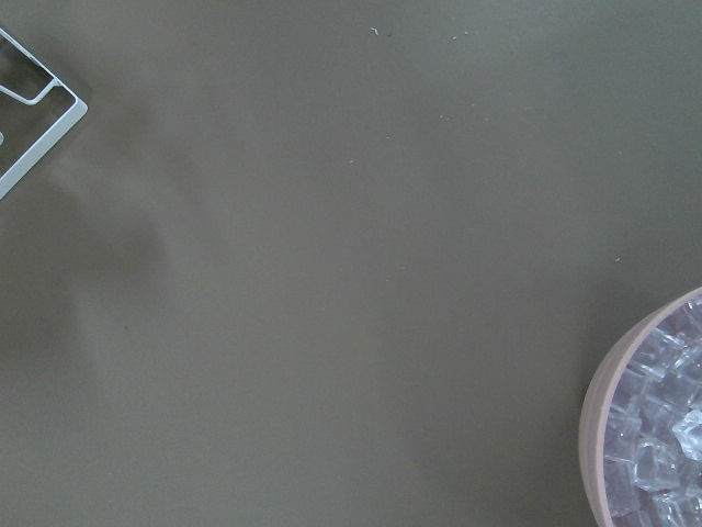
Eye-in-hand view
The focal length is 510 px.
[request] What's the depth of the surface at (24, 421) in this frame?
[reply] ~34.9 centimeters
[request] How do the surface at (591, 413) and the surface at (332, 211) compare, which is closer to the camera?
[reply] the surface at (591, 413)
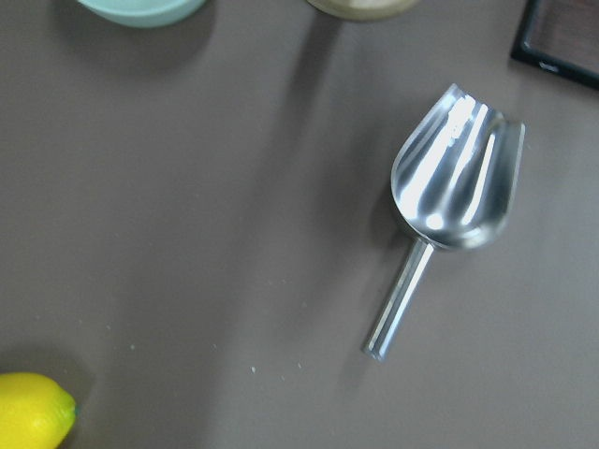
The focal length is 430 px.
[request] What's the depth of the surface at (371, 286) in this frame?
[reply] ~36.2 centimeters
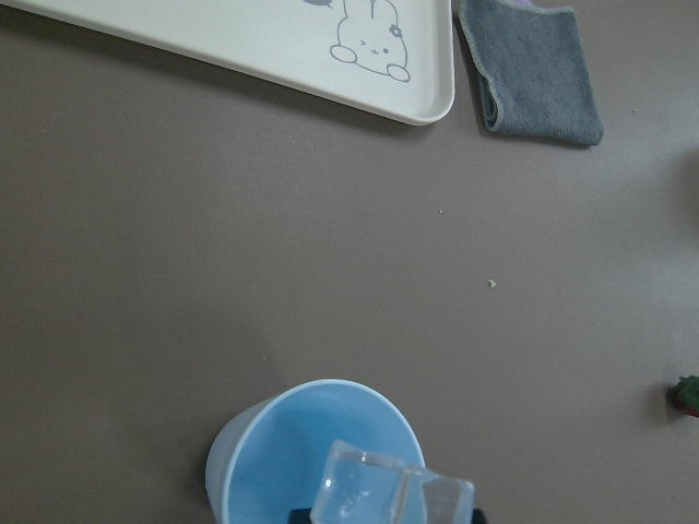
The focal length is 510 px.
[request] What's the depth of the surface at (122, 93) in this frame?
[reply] ~25.8 centimeters
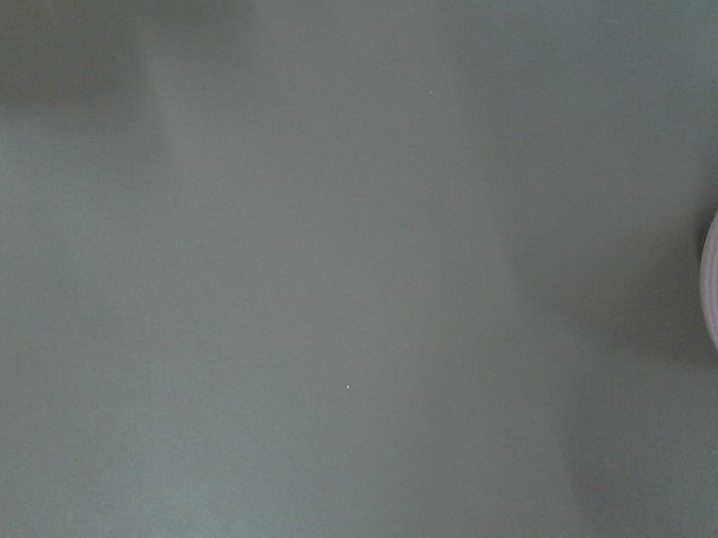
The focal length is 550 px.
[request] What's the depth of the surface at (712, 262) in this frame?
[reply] ~30.8 centimeters
